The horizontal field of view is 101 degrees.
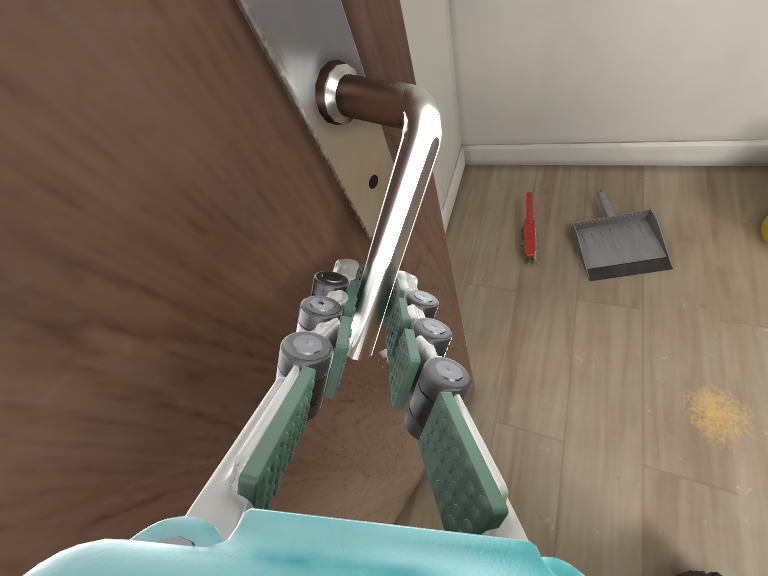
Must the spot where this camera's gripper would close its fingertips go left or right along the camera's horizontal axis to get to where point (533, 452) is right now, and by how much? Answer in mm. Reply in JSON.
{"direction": "right", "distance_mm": 431}

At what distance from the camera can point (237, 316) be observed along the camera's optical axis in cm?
16.5

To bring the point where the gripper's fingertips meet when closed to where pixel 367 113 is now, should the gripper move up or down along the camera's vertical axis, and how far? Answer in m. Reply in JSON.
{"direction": "up", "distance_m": 0.079}

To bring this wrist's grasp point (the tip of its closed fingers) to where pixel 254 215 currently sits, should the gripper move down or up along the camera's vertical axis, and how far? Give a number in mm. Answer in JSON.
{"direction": "up", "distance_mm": 40}

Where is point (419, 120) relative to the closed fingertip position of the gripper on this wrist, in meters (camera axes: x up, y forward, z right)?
(0.068, -0.032, 0.019)

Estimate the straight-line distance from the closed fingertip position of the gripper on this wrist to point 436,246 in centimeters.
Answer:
18.4

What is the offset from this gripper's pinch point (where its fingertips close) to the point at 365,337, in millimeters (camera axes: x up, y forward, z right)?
(-17, 5, -4)

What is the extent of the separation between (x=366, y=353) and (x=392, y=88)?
0.386 feet

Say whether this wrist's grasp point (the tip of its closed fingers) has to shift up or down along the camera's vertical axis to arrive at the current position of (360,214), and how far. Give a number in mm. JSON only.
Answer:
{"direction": "up", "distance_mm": 52}

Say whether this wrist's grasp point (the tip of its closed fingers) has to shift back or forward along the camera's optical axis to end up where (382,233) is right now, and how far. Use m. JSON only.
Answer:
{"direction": "back", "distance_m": 0.019}

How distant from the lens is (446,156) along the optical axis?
122.0 cm

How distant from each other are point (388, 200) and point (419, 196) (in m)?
0.012

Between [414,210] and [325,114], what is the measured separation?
0.063 meters

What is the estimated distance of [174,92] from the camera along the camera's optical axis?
105mm

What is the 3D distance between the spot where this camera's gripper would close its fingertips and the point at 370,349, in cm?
2.8

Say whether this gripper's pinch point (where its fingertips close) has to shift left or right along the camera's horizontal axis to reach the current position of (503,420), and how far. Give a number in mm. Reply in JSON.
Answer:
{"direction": "right", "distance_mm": 367}

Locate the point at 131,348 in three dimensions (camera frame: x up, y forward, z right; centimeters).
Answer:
(-2.5, 13.0, -10.3)

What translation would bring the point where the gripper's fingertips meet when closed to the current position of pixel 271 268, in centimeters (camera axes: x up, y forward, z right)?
(1.7, 1.9, -5.4)

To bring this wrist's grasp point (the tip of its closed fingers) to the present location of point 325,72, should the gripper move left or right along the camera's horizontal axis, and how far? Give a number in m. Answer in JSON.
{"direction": "left", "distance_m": 0.019}

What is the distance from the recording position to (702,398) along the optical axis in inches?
33.69
